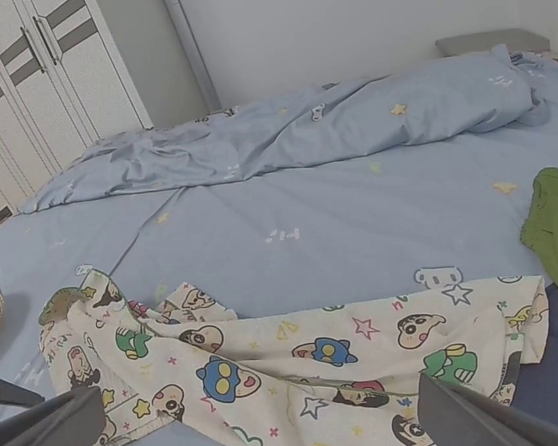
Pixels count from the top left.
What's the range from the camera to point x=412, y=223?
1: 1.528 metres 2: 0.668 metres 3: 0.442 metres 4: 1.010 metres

3

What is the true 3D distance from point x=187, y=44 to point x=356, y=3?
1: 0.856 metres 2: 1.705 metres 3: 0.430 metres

1

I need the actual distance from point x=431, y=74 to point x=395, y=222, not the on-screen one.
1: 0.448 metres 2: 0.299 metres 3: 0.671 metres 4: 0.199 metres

1

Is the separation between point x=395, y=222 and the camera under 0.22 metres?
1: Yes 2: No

2

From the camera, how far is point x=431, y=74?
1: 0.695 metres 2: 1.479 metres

1

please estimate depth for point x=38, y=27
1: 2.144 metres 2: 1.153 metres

2

